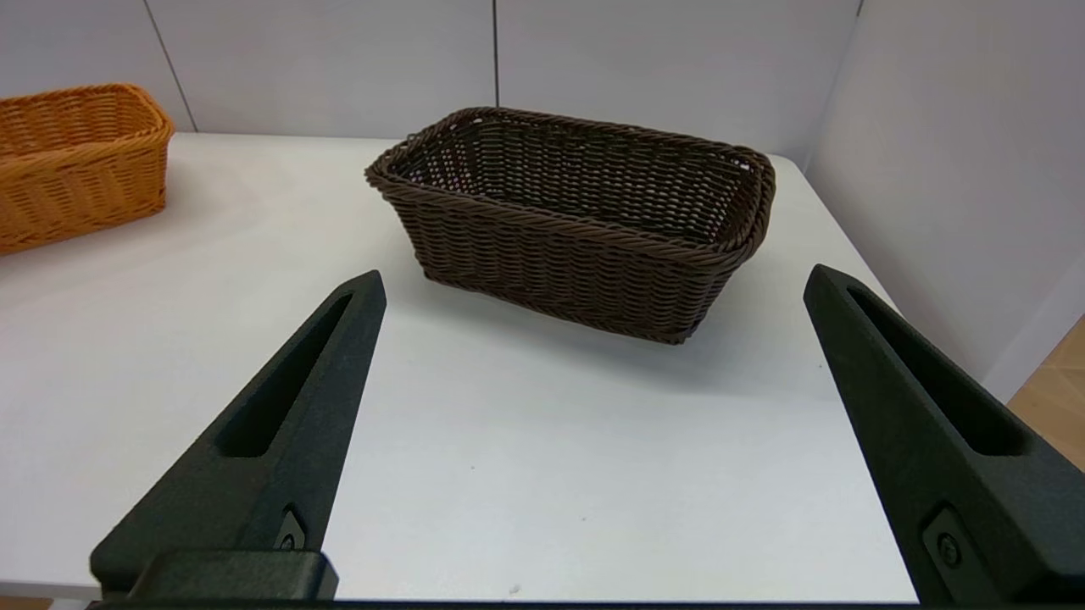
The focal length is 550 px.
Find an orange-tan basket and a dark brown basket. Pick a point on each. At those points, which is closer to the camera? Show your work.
Orange-tan basket: at (62, 125), depth ≈ 57.9 cm
Dark brown basket: at (581, 242), depth ≈ 34.4 cm
Compare the depths: 34.4 < 57.9
Closer to the camera: dark brown basket
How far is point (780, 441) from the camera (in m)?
0.322
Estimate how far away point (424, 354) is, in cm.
37.8
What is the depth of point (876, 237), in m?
0.537
